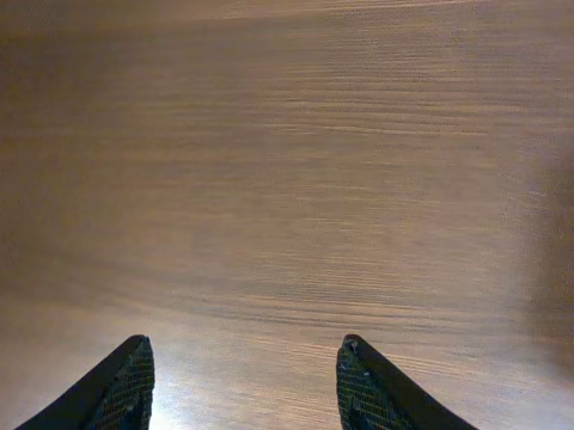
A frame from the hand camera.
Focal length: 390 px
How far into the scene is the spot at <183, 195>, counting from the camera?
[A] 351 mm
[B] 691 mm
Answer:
A
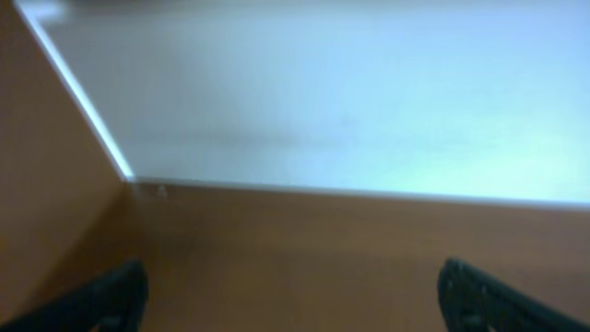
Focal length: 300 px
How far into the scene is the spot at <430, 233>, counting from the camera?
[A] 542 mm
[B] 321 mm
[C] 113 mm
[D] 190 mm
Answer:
A
